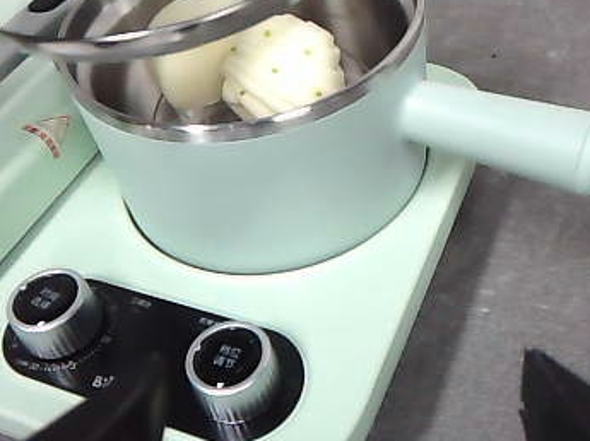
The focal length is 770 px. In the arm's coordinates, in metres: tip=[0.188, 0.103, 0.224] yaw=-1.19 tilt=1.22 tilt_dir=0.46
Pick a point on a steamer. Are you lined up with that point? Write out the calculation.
Steamer: pixel (277, 164)
Where the gripper would land if lowered vertically: below the image
Offset right in the image ≈ -0.041 m
Offset up in the image ≈ 0.154 m
Image right, in the arm's axes = (cos(yaw), sin(yaw)) = (cos(-1.19), sin(-1.19)) = (0.372, -0.928)
Image up, in the arm's axes = (-sin(yaw), cos(yaw)) = (0.928, 0.372)
Move = offset right * image right + offset up * image up = -0.041 * (0.372, -0.928) + 0.154 * (0.928, 0.372) = (0.128, 0.095) m
New position = tip + move = (0.188, 0.103) + (0.128, 0.095) = (0.316, 0.198) m
Length of the move = sqrt(0.128^2 + 0.095^2) = 0.159 m
Lined up (within 0.02 m)? 0.159 >= 0.02, so no
